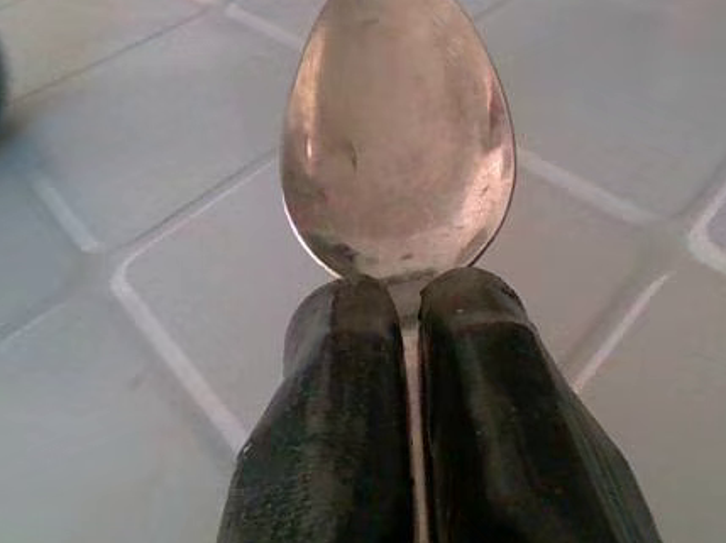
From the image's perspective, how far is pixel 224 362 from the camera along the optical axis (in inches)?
5.23

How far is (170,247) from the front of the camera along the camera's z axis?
6.39 inches

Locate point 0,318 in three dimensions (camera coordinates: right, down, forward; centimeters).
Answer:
(-8.1, 1.1, 15.1)

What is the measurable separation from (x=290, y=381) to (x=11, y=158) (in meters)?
0.170

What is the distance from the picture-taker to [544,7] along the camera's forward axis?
9.68 inches

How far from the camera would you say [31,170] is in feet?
0.646

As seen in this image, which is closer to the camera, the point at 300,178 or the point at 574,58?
the point at 300,178

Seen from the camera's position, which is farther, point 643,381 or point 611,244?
point 611,244

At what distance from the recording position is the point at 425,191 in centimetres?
12.2

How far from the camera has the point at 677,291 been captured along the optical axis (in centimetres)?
13.9

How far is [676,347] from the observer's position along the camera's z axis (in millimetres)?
129

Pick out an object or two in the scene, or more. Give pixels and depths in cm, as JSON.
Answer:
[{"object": "shiny metal spoon bowl", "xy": [395, 126], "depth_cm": 12.1}]

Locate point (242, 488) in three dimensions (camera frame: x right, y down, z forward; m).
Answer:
(-0.011, 0.020, 0.064)

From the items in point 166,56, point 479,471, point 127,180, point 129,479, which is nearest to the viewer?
point 479,471

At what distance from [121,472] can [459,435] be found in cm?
7.4

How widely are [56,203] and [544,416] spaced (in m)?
0.157

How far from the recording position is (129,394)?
0.427 ft

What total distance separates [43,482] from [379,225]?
7.4 cm
